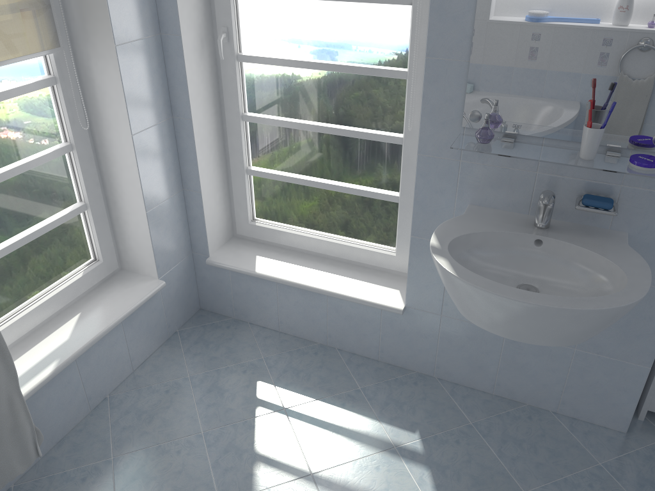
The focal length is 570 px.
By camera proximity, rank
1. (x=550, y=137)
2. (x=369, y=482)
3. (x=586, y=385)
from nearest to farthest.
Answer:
(x=550, y=137), (x=369, y=482), (x=586, y=385)

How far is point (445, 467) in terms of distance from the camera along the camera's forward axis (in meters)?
2.06

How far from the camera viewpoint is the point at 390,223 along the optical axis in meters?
2.43

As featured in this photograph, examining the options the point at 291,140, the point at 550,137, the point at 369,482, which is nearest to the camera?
the point at 550,137

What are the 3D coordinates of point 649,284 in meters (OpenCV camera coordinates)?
(0.90, 0.11, 1.58)

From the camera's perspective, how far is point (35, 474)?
2.04m

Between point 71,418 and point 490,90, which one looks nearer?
point 490,90

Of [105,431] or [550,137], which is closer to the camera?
[550,137]

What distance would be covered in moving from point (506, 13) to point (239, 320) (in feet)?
5.98

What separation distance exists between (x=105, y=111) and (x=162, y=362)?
1.11 meters

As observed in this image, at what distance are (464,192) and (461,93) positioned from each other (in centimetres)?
35

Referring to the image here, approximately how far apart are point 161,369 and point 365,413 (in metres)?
0.92

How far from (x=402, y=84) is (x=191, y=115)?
2.86 feet

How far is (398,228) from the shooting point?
2.41 m

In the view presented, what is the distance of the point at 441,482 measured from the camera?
6.58ft

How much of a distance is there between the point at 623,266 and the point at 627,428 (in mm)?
868

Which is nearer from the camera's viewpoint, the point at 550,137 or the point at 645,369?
the point at 550,137

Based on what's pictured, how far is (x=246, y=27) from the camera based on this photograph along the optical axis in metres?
2.28

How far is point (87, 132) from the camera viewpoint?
223 cm

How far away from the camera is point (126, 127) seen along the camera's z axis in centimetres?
218

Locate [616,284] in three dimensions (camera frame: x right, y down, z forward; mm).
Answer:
(853, 116, 1675)

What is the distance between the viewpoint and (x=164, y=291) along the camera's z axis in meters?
2.58

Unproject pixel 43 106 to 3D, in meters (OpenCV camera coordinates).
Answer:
(-1.02, -0.50, 2.03)
